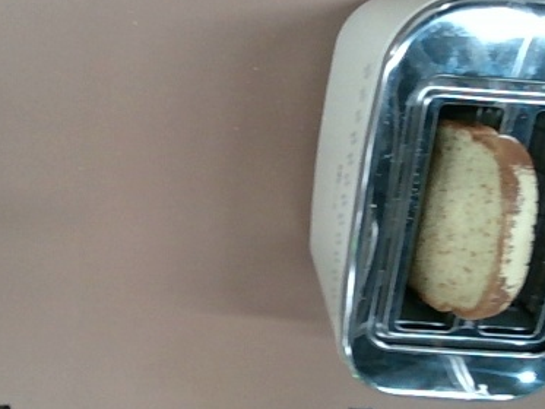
**Is the toaster at (x=363, y=140) less than 50 cm away from where the picture was taken?**
yes

**Tell me if point (x=111, y=380) is nearer to the camera than 110 cm.**
yes

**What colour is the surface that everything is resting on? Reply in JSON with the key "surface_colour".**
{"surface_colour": "pinkish brown"}

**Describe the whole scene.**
A toaster with a shiny metal top and a pale body sits at the right side of the view, partly cut off by the edge. Bread with a brown crust is resting in its top opening. The rest of the view is a plain, bare surface.

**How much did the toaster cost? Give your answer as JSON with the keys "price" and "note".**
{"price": null, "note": "The price can't be told from the photo."}

**Camera-to-point (x=462, y=92) range?**
30.7 cm or so.

